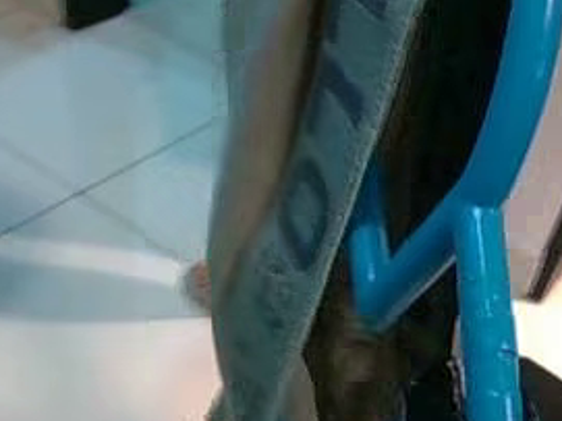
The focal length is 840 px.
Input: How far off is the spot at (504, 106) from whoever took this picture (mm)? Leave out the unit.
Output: 89
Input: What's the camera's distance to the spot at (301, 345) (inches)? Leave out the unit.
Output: 5.2
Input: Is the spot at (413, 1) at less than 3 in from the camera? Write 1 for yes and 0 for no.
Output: 0
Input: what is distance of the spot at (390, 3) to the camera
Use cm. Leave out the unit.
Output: 11.0
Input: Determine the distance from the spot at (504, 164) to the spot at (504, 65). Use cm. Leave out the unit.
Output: 1.1
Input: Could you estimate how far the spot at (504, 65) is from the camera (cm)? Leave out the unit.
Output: 8.9
